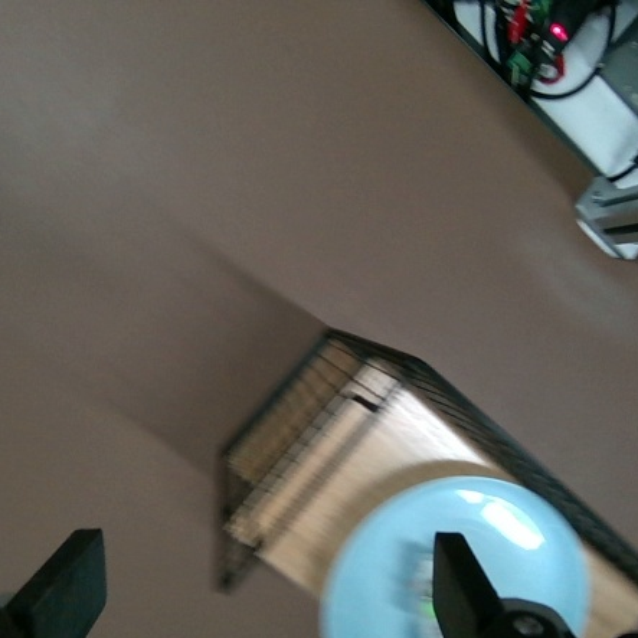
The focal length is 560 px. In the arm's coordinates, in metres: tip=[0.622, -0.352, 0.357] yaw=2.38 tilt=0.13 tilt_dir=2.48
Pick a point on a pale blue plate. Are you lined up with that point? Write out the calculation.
Pale blue plate: pixel (375, 622)
Spot straight below the gripper: (242, 391)
Error right in the image ≈ 0.081 m
Error up in the image ≈ -0.134 m
Image right, in the arm's axes = (cos(yaw), sin(yaw)) = (cos(2.38), sin(2.38)) = (-0.724, 0.690)
Image up, in the arm's axes = (-sin(yaw), cos(yaw)) = (-0.690, -0.724)
Move = error right × image right + error up × image up = 0.081 × (-0.724, 0.690) + (-0.134) × (-0.690, -0.724) = (0.034, 0.153) m
New position = tip + move = (0.622, -0.352) + (0.034, 0.153) = (0.656, -0.199) m
Distance to move = √(0.034² + 0.153²) = 0.157 m
Lined up (within 0.02 m)? 0.157 ≥ 0.02, so no
